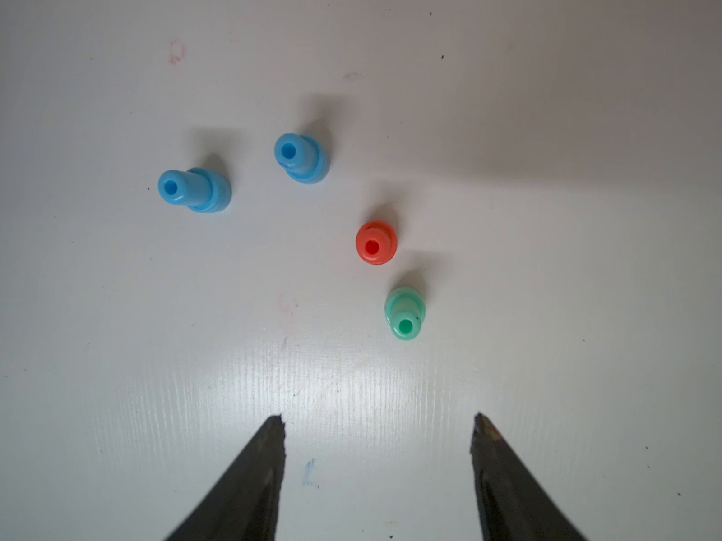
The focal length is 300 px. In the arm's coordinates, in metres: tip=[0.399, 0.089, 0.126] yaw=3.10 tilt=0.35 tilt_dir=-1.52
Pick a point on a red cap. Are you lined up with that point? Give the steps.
Red cap: pixel (375, 239)
Spot straight below the gripper: (384, 322)
Gap right in the image ≈ -0.005 m
Gap up in the image ≈ 0.055 m
Image right, in the arm's axes = (cos(yaw), sin(yaw)) = (cos(3.10), sin(3.10)) = (-0.999, 0.042)
Image up, in the arm's axes = (-sin(yaw), cos(yaw)) = (-0.042, -0.999)
Move = gap right × image right + gap up × image up = -0.005 × (-0.999, 0.042) + 0.055 × (-0.042, -0.999) = (0.003, -0.055) m
Target = tip + move = (0.399, 0.089) + (0.003, -0.055) = (0.402, 0.034) m
Length of the move = √(0.003² + (-0.055)²) = 0.055 m
Lined up (within 0.02 m)? 0.055 ≥ 0.02, so no
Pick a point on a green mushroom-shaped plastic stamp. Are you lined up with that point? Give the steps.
Green mushroom-shaped plastic stamp: pixel (404, 303)
Spot straight below the gripper: (384, 322)
Gap right in the image ≈ 0.013 m
Gap up in the image ≈ 0.019 m
Image right, in the arm's axes = (cos(yaw), sin(yaw)) = (cos(3.10), sin(3.10)) = (-0.999, 0.042)
Image up, in the arm's axes = (-sin(yaw), cos(yaw)) = (-0.042, -0.999)
Move = gap right × image right + gap up × image up = 0.013 × (-0.999, 0.042) + 0.019 × (-0.042, -0.999) = (-0.014, -0.018) m
Target = tip + move = (0.399, 0.089) + (-0.014, -0.018) = (0.385, 0.071) m
Length of the move = √((-0.014)² + (-0.018)²) = 0.023 m
Lined up (within 0.02 m)? 0.023 ≥ 0.02, so no
